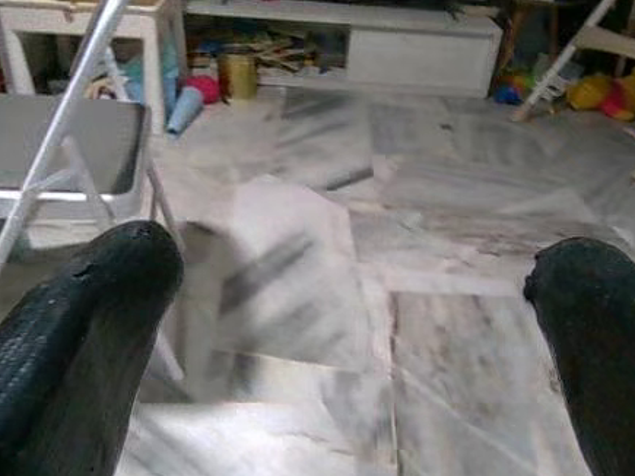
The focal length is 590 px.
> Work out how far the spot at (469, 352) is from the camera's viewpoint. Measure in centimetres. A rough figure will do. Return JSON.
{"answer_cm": 121}
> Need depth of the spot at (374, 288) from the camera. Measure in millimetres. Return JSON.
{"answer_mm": 1353}
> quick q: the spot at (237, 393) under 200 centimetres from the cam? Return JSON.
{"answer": true}
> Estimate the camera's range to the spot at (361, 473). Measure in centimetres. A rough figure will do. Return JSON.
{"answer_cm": 96}
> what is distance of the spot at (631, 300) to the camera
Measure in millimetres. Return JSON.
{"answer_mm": 76}
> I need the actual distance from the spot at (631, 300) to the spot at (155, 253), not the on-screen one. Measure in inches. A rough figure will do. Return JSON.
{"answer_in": 3}
